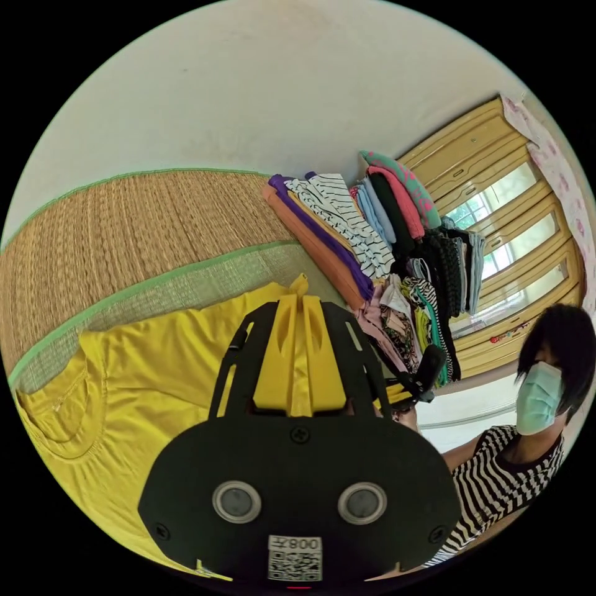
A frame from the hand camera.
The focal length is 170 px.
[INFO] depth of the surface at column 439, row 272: 100.6 cm
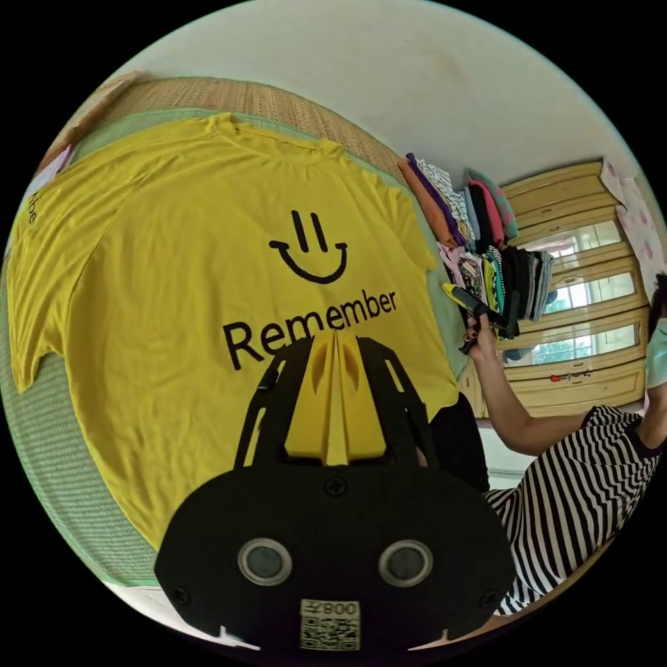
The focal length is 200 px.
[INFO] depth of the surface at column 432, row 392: 56.8 cm
